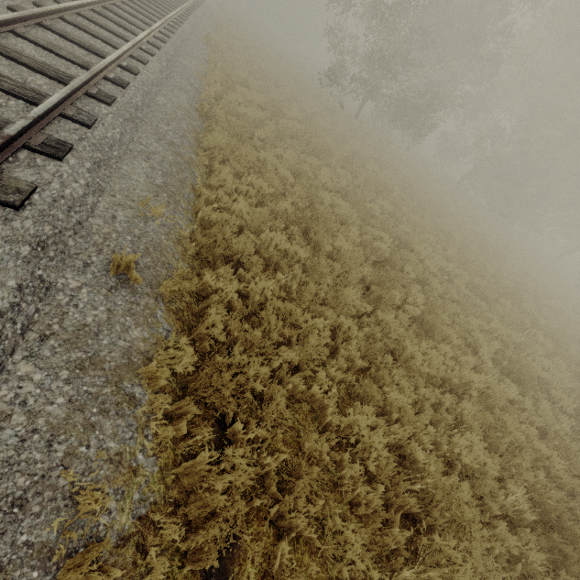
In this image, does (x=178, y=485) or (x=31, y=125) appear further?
(x=31, y=125)

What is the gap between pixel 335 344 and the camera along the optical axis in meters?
5.21

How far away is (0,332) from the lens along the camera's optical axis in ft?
7.97

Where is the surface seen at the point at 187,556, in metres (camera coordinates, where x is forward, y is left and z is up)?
(2.54, 0.89, -2.31)

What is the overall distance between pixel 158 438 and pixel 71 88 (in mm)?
5755

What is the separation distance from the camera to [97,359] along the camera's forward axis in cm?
274

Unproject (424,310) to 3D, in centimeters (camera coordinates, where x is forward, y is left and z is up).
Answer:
(774, -355, -53)

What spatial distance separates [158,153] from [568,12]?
31.5 metres

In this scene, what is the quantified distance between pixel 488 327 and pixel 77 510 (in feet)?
32.6

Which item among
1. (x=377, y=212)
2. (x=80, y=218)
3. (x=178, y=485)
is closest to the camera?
(x=178, y=485)

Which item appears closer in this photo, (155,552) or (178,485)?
(155,552)

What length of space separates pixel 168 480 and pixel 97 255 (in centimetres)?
259

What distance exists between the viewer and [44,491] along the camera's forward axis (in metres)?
2.01

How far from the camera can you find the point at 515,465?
16.9 feet

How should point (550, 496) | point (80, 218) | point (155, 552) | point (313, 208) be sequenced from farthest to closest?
point (313, 208) > point (550, 496) > point (80, 218) > point (155, 552)

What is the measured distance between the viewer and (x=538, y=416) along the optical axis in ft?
22.5

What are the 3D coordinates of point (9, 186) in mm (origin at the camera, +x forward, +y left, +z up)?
(3242, 3111, 1150)

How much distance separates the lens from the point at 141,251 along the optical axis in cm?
388

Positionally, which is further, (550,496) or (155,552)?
(550,496)

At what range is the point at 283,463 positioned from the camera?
352cm

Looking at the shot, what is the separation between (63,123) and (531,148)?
30.6 m

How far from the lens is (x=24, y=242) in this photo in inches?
117

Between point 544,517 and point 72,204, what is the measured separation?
875 centimetres
